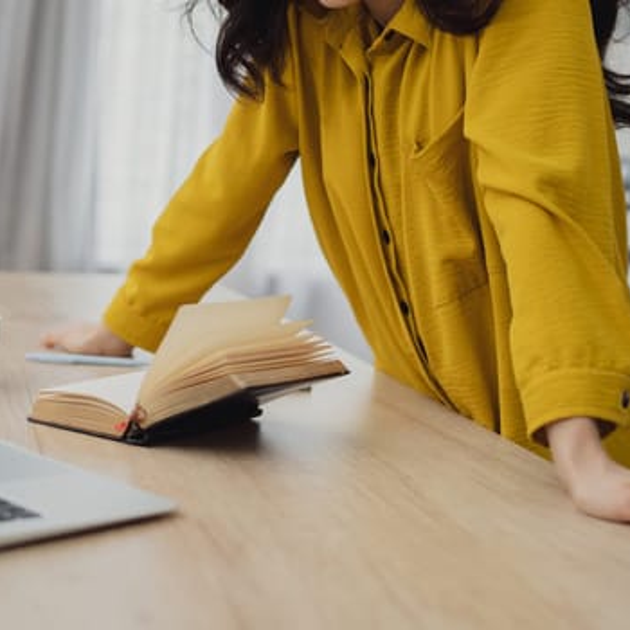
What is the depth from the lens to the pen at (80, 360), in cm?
143.9
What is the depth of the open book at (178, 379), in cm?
104.2
